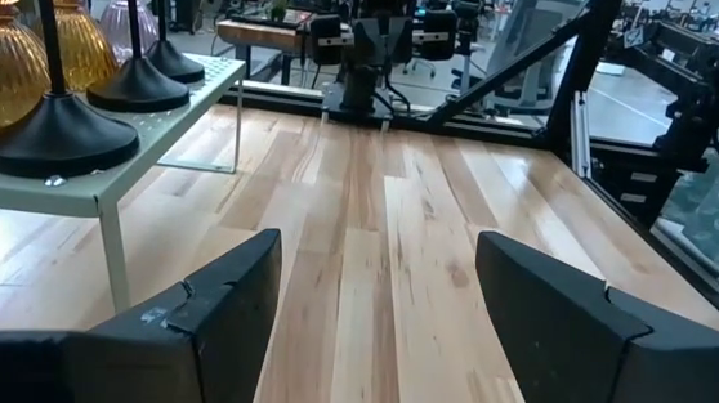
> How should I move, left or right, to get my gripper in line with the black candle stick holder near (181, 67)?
Left
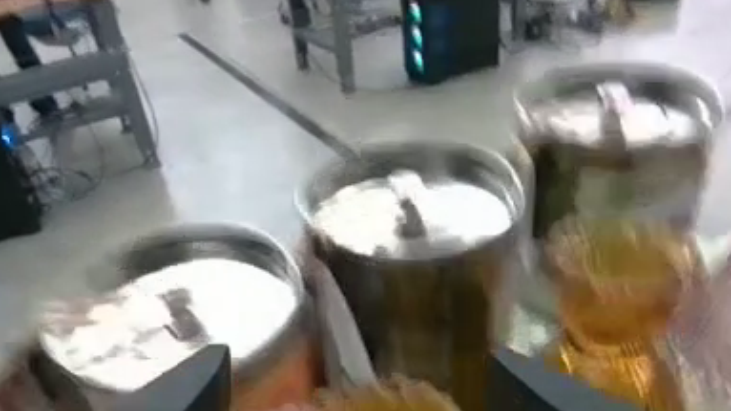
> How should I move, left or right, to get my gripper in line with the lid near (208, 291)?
Left
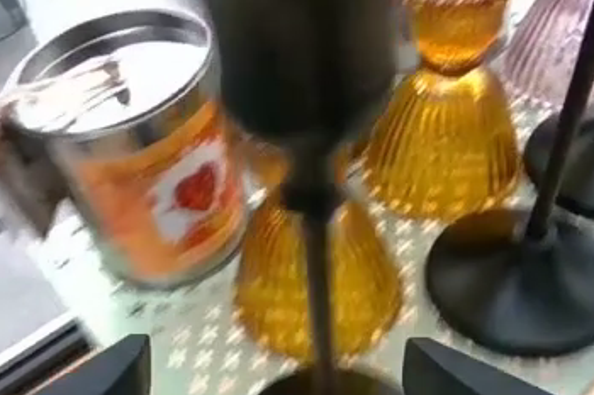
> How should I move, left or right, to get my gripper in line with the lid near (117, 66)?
Left
